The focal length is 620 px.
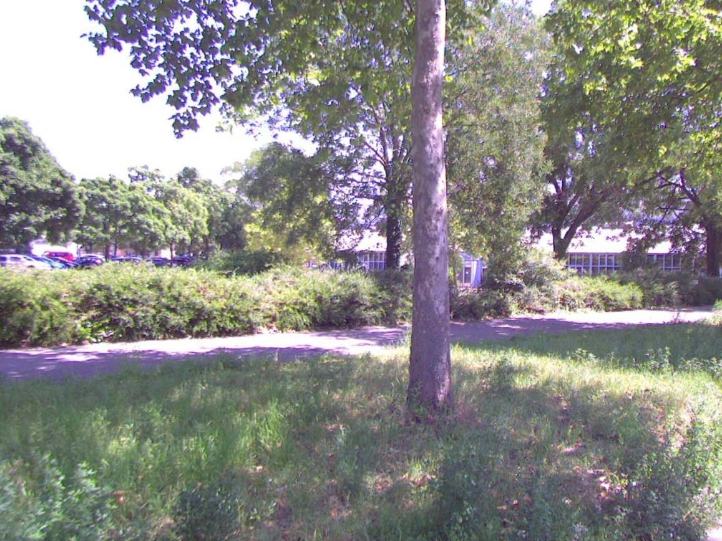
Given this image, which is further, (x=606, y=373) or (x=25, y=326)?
(x=25, y=326)

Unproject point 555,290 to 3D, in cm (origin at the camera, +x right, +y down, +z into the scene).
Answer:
(645, 65, 2018)

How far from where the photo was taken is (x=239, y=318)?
12.5m

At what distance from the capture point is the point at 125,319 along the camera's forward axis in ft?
36.4

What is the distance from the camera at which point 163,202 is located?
6520cm

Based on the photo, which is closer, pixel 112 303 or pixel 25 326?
pixel 25 326

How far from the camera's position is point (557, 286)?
22468 millimetres

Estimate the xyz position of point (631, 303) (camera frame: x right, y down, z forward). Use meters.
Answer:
(9.73, 1.13, 21.80)

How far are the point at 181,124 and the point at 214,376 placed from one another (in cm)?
288

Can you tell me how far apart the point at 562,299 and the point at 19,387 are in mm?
17881

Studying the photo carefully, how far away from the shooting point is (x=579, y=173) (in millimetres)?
28518

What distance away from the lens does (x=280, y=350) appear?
10358 mm

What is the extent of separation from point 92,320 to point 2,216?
100ft

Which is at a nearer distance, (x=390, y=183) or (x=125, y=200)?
(x=390, y=183)

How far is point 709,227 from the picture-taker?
3745 cm

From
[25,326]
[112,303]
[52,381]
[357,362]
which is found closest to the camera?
[52,381]

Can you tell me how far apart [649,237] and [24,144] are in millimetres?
39345

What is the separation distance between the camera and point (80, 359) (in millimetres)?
9159

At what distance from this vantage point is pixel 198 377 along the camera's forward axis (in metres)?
7.21

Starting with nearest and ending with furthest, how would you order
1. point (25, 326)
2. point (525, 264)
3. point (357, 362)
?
point (357, 362) → point (25, 326) → point (525, 264)

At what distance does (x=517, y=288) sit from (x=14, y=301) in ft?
46.9

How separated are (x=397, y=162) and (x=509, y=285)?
5.69m

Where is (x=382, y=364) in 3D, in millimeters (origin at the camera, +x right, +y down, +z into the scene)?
(298, 1226, 8324)
